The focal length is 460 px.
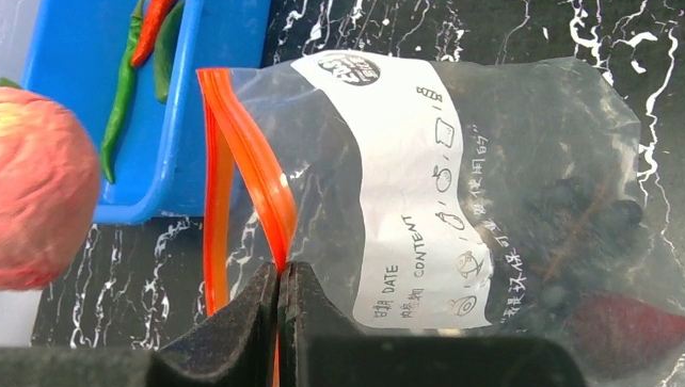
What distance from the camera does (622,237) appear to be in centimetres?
30.8

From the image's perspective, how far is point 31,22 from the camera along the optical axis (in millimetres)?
647

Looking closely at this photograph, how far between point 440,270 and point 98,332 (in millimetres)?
529

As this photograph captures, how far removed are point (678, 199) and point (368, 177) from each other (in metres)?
0.24

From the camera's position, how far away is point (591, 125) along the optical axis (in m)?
0.32

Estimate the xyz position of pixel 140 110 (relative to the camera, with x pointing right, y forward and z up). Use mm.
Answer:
(-270, 604, 111)

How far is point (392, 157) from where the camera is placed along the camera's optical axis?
17.2 cm

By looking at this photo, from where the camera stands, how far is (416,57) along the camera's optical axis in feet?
1.38

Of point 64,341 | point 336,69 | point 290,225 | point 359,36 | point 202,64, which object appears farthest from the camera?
point 64,341

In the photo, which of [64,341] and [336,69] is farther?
[64,341]

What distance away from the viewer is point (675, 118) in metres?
0.31

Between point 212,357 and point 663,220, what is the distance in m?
0.32

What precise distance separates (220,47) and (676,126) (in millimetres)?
365

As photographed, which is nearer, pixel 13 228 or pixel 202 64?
pixel 13 228

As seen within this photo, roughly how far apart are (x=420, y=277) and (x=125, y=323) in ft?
1.56

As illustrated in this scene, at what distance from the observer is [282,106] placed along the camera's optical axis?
0.16 metres

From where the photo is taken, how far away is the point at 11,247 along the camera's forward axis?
0.460 feet

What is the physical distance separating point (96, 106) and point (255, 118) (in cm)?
54.5

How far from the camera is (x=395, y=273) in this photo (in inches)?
6.66

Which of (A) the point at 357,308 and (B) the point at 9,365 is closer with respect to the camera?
(B) the point at 9,365

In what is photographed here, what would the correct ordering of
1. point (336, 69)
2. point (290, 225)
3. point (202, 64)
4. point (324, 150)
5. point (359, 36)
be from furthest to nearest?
1. point (359, 36)
2. point (202, 64)
3. point (336, 69)
4. point (324, 150)
5. point (290, 225)

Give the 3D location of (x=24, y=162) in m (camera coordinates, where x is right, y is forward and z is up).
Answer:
(-0.099, 0.137, 0.010)

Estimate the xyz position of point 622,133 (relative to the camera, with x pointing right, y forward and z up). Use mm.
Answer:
(184, 320, 39)
